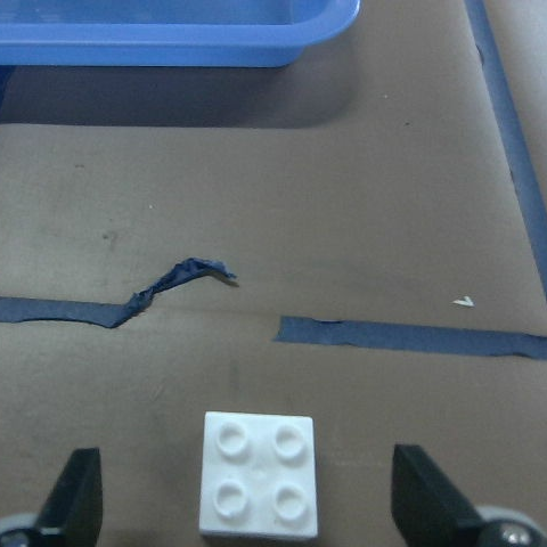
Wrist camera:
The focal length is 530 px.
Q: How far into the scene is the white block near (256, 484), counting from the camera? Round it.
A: 0.15 m.
